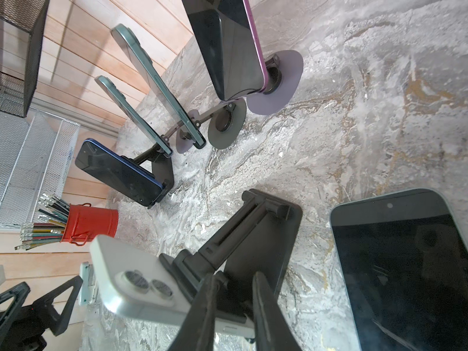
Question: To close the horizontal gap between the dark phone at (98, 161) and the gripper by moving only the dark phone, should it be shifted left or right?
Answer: right

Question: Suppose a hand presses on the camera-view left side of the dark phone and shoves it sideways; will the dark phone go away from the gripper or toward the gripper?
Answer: toward the gripper

